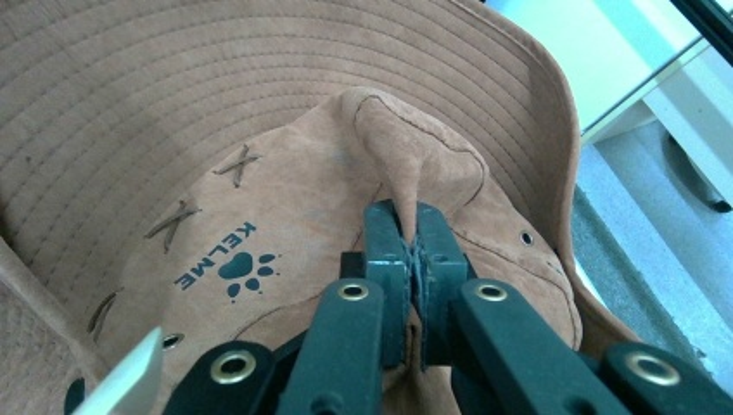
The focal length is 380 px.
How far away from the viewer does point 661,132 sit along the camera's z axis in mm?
1694

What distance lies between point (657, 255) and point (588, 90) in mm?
668

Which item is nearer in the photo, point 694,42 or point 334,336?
point 334,336

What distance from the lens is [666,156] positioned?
1.64 m

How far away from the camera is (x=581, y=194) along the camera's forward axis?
143.0 cm

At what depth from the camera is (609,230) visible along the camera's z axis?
4.555 ft

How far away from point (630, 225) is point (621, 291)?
28.4cm

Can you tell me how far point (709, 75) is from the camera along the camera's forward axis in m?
1.07

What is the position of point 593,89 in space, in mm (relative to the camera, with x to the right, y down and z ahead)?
(811, -420, 1328)

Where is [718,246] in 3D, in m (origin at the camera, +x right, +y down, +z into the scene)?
(1.401, 0.157, 1.484)

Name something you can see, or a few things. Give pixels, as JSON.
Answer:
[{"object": "stitched brim", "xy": [215, 78]}]

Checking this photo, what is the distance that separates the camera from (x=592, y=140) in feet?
4.94

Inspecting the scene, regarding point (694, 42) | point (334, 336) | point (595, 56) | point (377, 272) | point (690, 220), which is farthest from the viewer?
point (690, 220)

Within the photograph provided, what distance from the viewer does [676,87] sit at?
114.3cm

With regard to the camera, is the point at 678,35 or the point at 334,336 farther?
the point at 678,35

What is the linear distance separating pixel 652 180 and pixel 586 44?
0.68 m

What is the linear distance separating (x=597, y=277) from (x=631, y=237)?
0.26 metres

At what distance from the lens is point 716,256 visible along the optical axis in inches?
57.49
